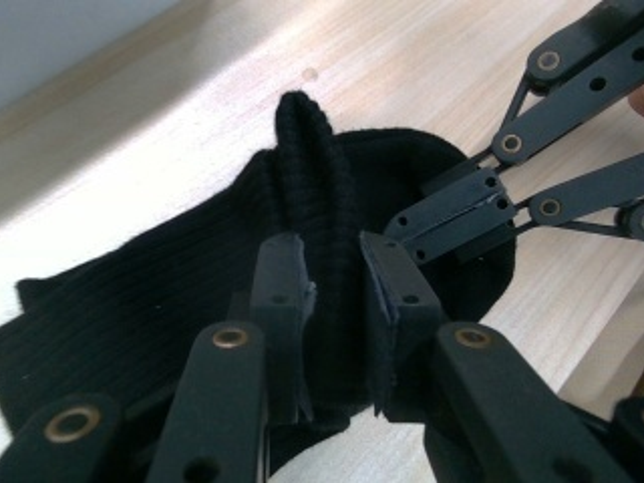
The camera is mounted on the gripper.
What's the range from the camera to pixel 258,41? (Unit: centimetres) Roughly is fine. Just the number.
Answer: 16
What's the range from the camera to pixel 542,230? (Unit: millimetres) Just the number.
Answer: 187
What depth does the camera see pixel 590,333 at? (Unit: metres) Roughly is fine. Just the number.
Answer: 0.19
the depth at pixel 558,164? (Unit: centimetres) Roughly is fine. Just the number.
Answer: 20
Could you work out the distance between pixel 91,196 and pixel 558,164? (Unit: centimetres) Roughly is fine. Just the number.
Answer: 19
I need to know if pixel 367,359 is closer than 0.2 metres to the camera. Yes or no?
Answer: Yes
